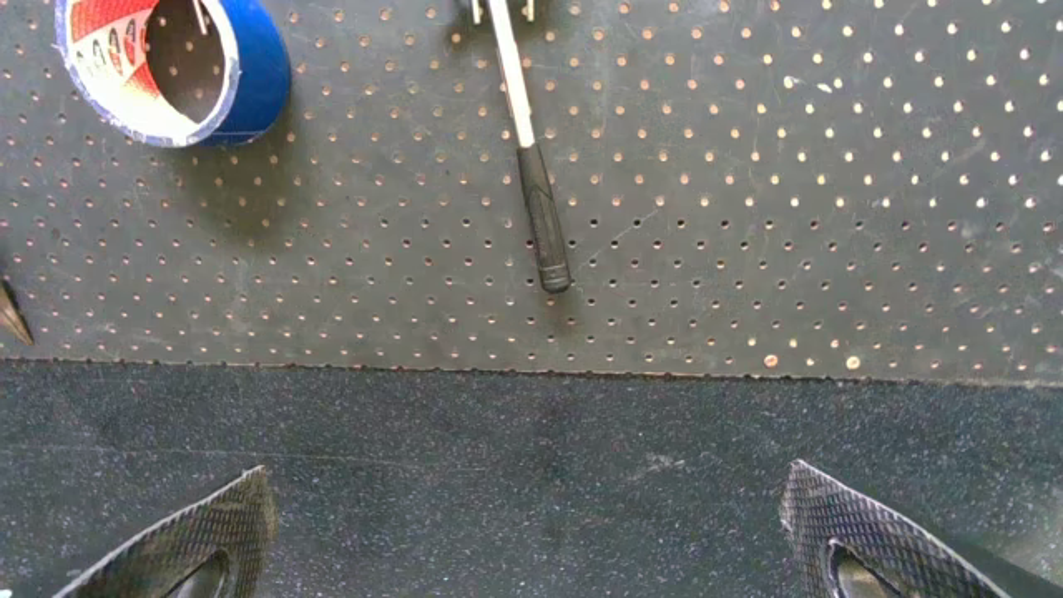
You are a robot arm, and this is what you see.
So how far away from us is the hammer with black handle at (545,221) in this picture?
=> The hammer with black handle at (545,221) is at a depth of 33.1 centimetres.
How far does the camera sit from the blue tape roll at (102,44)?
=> The photo places the blue tape roll at (102,44) at a depth of 28.1 centimetres.
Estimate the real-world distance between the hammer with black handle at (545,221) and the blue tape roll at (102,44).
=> The distance separating the hammer with black handle at (545,221) and the blue tape roll at (102,44) is roughly 25.2 centimetres.
